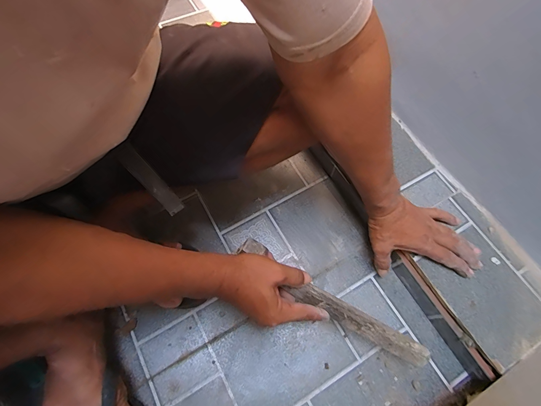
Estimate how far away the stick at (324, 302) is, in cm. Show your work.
Opposite edges: (239, 247), (424, 363)
Physical size ≈ 30.7 cm
Size in the image = √((424 − 239)² + (363 − 247)²) = 218 px
Focal length ≈ 290 px
Distance = focal length × physical size / size in the image = 290 × 30.7 / 218 = 40.8 cm
